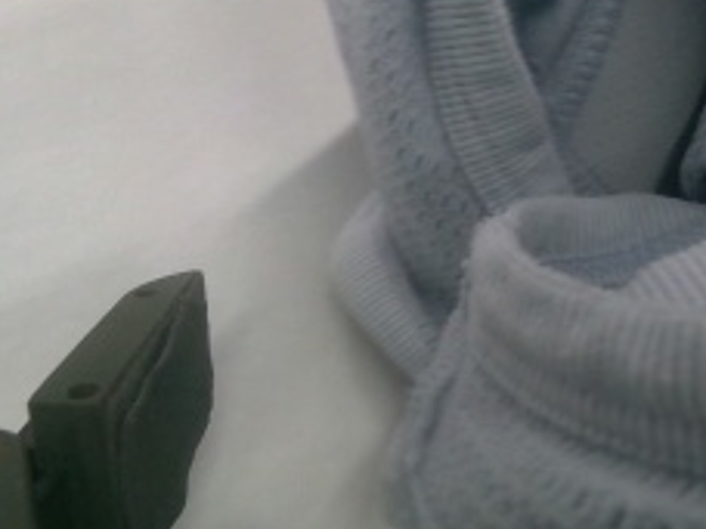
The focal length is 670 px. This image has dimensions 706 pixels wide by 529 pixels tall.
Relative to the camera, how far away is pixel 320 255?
14.3cm

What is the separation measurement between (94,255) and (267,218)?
36mm

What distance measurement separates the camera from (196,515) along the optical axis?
10.9 centimetres

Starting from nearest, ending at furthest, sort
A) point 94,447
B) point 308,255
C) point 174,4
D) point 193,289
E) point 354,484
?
1. point 94,447
2. point 193,289
3. point 354,484
4. point 308,255
5. point 174,4

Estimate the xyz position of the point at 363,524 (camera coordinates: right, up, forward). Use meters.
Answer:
(0.002, -0.046, 0.118)

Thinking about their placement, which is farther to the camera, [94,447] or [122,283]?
[122,283]

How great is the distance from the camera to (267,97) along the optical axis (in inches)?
6.33

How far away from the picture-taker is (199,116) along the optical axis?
0.15 metres

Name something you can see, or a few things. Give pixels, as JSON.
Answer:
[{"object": "ribbed pale-blue garment", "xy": [692, 369]}]

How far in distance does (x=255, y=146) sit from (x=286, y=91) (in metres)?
0.02

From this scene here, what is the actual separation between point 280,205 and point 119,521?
0.289 feet

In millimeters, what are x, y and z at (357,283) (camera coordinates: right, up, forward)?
(1, -3, 122)

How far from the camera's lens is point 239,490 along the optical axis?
113mm

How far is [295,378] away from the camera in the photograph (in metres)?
0.13

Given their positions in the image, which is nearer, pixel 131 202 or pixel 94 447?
pixel 94 447

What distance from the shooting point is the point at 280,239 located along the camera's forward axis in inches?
5.57

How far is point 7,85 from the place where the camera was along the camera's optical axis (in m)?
0.14
